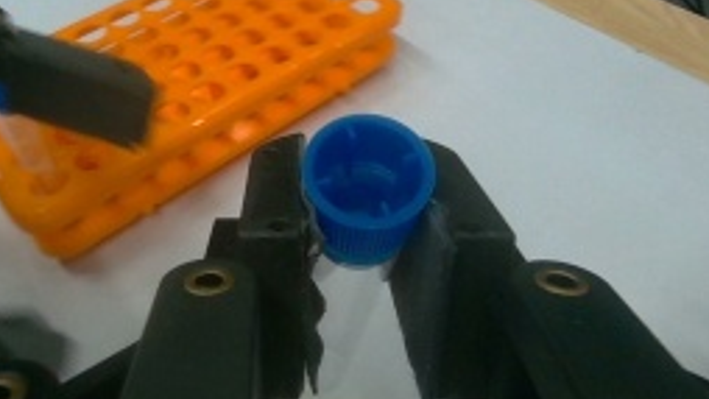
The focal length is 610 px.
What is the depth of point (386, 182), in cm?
9.6
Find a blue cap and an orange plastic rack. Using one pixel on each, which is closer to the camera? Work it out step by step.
Blue cap: at (367, 163), depth ≈ 9.7 cm
Orange plastic rack: at (255, 37), depth ≈ 34.9 cm
Depths: 9.7 < 34.9
Closer to the camera: blue cap
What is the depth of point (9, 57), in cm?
14.8
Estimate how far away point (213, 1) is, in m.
0.373
